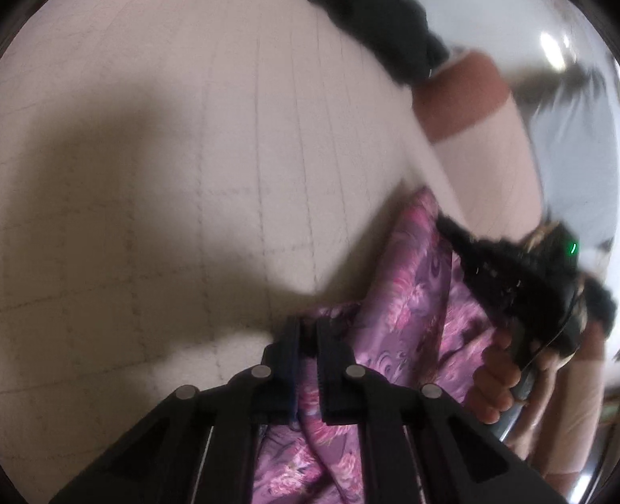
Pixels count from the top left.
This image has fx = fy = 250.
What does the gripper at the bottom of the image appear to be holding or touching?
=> A patterned pink and purple cloth
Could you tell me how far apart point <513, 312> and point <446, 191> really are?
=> 256 millimeters
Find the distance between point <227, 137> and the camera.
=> 123 millimeters
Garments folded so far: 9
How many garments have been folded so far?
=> So far, 9 garments have been folded.
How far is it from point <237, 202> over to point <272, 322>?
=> 67 millimeters
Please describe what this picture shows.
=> The picture shows a wide-angle view of a black gripper at a pink and purple floral cloth on a pale, quilted surface, while a hand on the right holds another black device near the same cloth.
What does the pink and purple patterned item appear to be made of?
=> Fabric
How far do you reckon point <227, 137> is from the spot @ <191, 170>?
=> 31 millimeters
